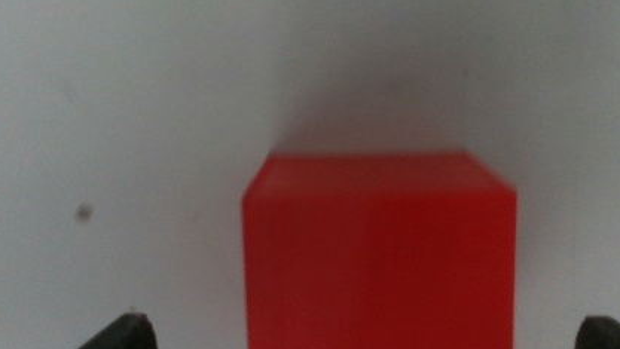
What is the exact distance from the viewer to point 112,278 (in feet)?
0.551

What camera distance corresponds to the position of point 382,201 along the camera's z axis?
11.8cm

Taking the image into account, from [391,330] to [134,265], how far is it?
75 millimetres

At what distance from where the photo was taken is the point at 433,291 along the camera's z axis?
4.76 inches

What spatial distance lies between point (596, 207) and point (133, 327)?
0.376 feet

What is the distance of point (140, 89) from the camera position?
0.161 meters

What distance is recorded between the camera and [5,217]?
6.53 inches

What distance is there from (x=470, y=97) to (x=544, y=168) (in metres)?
0.025

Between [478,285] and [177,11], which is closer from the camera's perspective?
[478,285]

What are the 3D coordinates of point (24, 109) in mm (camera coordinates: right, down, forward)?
(-68, -16, 162)

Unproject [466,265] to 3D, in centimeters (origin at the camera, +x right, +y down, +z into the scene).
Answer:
(2.8, 1.6, 12.1)

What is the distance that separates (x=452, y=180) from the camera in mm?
134

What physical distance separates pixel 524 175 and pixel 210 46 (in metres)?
0.082

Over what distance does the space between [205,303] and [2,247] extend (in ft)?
0.170

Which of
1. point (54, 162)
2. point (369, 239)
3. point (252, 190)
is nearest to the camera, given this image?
point (369, 239)

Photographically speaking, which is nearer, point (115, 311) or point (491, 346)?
point (491, 346)

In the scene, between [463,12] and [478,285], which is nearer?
[478,285]

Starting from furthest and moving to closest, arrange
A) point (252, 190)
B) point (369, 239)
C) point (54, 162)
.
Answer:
point (54, 162) → point (252, 190) → point (369, 239)

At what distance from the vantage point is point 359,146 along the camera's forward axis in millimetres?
163

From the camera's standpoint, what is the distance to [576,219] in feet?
0.543

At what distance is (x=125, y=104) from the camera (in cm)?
16.2

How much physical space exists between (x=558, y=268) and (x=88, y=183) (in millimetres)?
118

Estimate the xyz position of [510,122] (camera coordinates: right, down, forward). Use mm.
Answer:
(48, -13, 163)
